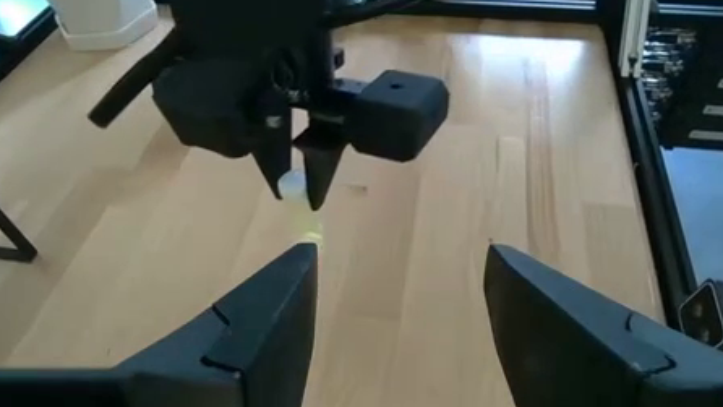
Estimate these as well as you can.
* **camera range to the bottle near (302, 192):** 36 cm
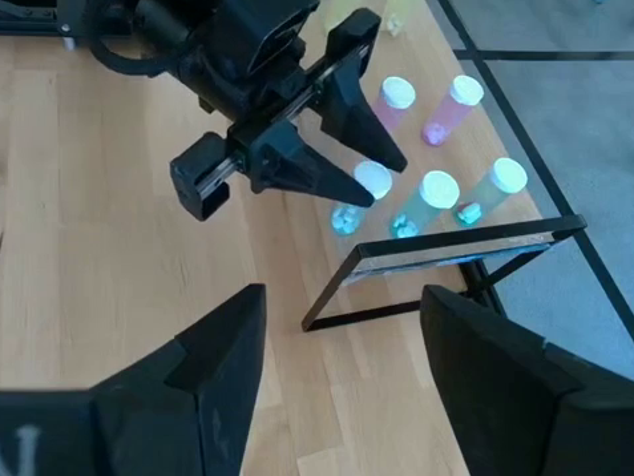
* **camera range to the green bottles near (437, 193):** 29 cm
